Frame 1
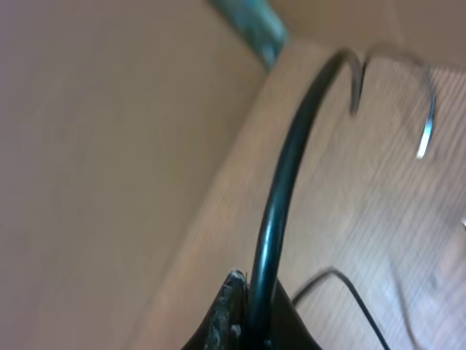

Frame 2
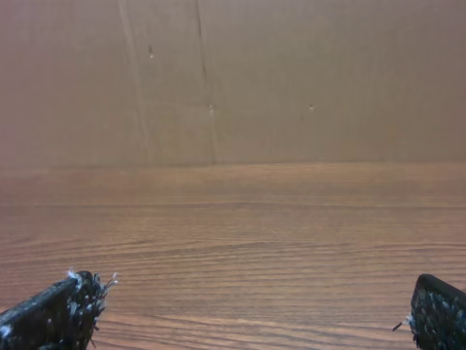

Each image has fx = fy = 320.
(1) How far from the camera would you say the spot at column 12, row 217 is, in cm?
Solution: 55.0 cm.
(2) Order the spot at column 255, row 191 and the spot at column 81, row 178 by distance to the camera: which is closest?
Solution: The spot at column 255, row 191.
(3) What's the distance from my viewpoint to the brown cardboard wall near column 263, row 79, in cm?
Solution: 57.7 cm.
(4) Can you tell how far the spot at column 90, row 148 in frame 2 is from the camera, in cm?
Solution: 70.4 cm.
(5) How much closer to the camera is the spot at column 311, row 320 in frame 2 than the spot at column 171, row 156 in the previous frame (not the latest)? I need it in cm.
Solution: 22.3 cm.
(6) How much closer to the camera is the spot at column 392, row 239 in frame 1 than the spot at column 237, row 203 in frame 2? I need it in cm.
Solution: 12.0 cm.
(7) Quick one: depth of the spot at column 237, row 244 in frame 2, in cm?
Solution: 41.4 cm.
